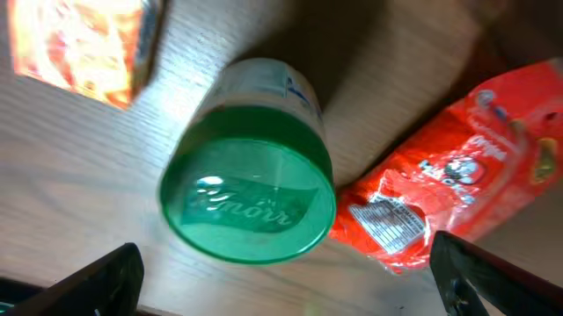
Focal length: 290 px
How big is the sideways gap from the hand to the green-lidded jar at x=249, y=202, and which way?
0.011m to the left
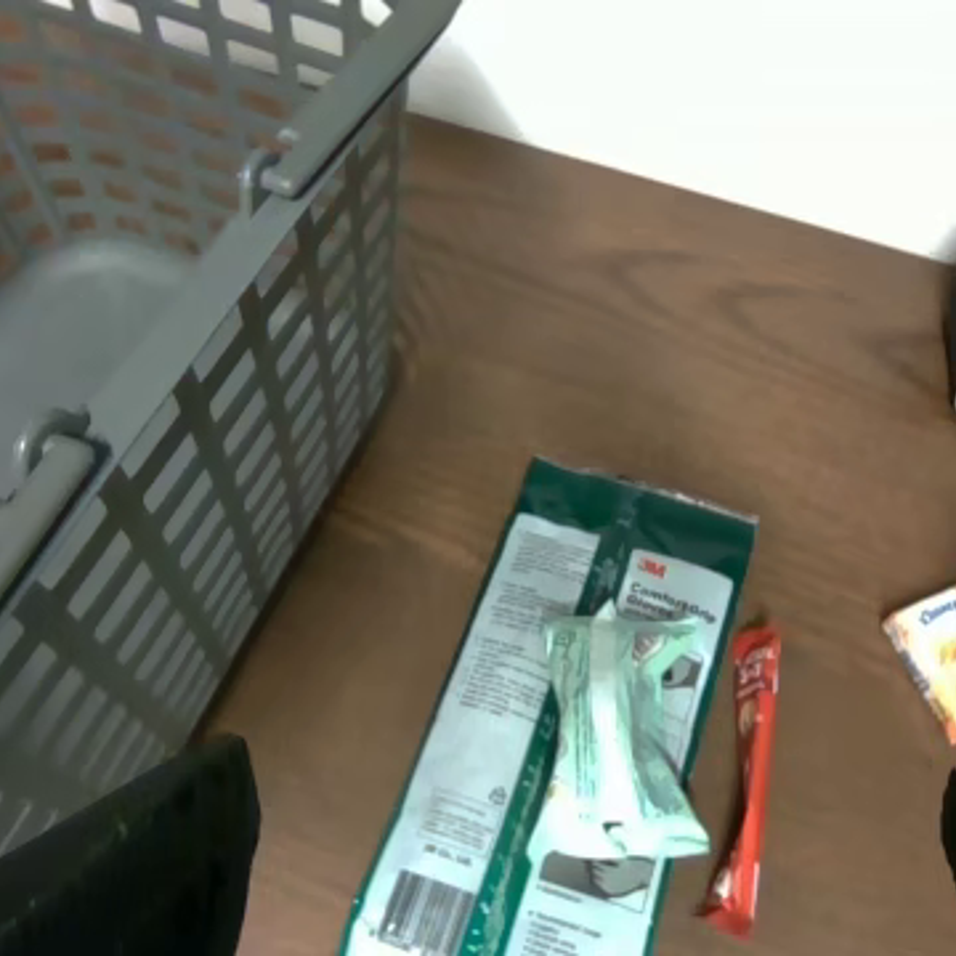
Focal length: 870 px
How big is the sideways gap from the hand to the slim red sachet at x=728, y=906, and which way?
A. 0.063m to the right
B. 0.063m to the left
A.
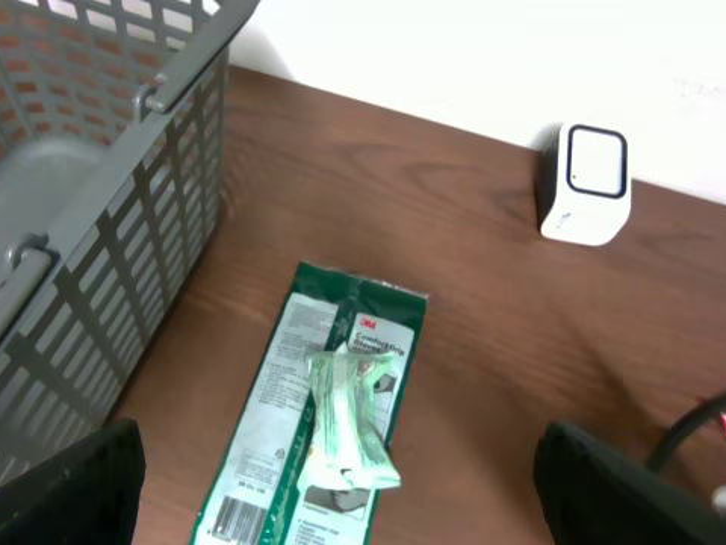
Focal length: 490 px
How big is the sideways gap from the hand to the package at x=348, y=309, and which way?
0.012m to the right
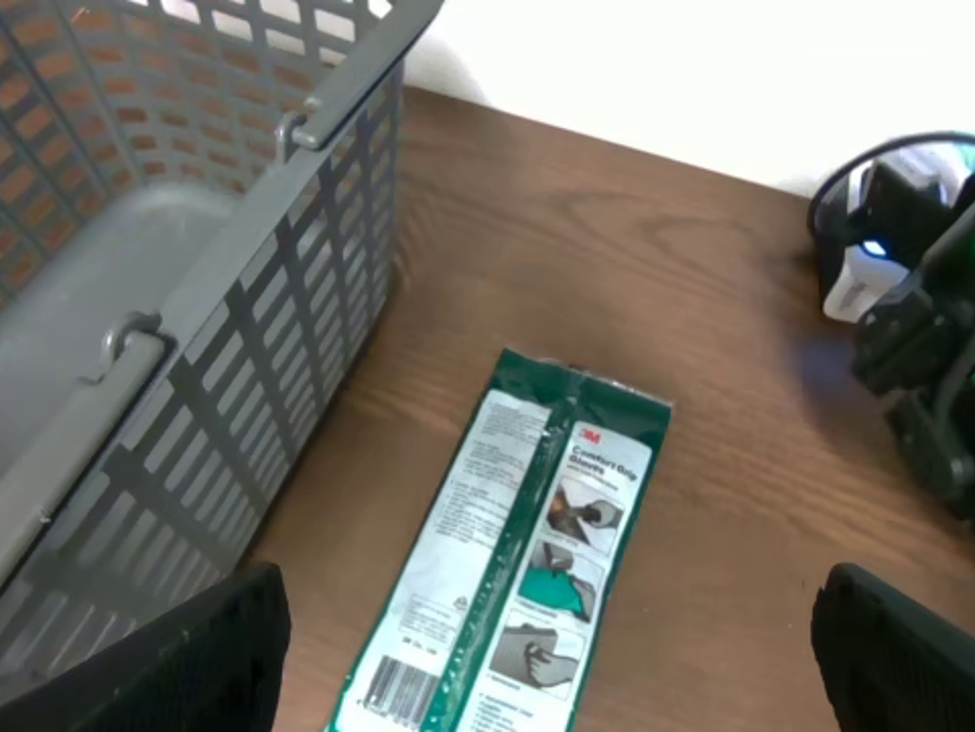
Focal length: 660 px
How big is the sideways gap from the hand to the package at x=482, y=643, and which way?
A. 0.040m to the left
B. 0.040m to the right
A.
